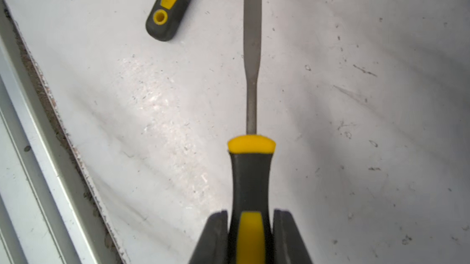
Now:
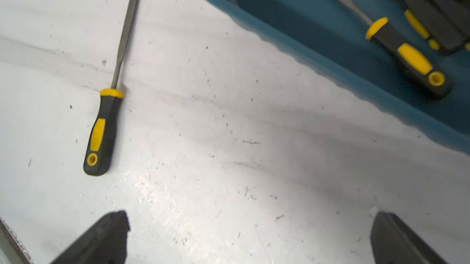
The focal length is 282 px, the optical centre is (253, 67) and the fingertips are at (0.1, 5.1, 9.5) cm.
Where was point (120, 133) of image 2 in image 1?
[197, 0]
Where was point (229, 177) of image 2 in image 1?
[323, 101]
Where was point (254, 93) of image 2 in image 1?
[386, 12]
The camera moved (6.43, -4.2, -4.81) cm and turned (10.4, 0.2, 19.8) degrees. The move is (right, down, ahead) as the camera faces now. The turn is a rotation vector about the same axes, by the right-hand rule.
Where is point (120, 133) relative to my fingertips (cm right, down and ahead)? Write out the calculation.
In image 1: (197, 0)
Lens distortion: small
Without the rotation = (197, 0) rotated by (-10.4, -0.2, -19.8) degrees = (187, 74)
Disparity in x = 187 - 120 = 67 px
Pixels from centre = 187 - 253 = -66 px
Depth = (focal length · move right - pixels from centre · move ahead) / disparity = (282 · 6.43 - (-66) · (-4.81)) / 67 = (1813.26 - 317.46) / 67 = 1495.8 / 67 = 22.3 cm
Right of the camera ≈ -10.4 cm
Down from the camera ≈ 4.9 cm
From the fingertips = (right, down, depth) - fingertips = (-10.4, 4.9, 22.3) - (0.1, 5.1, 9.5) = (-10.5, -0.2, 12.8) cm
Is that point where the fingertips would close? no
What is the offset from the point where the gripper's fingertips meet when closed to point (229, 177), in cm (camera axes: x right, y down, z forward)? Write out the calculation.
In image 1: (323, 101)
Lens distortion: small
Without the rotation = (323, 101) rotated by (-10.4, -0.2, -19.8) degrees = (341, 127)
Disparity in x = 341 - 229 = 112 px
Pixels from centre = 341 - 253 = 88 px
Depth = (focal length · move right - pixels from centre · move ahead) / disparity = (282 · 6.43 - 88 · (-4.81)) / 112 = (1813.26 - (-423.28)) / 112 = 2236.54 / 112 = 20.0 cm
Right of the camera ≈ -1.7 cm
Down from the camera ≈ 7.2 cm
From the fingertips = (right, down, depth) - fingertips = (-1.7, 7.2, 20.0) - (0.1, 5.1, 9.5) = (-1.8, 2.1, 10.5) cm
Is that point where the fingertips would close? no
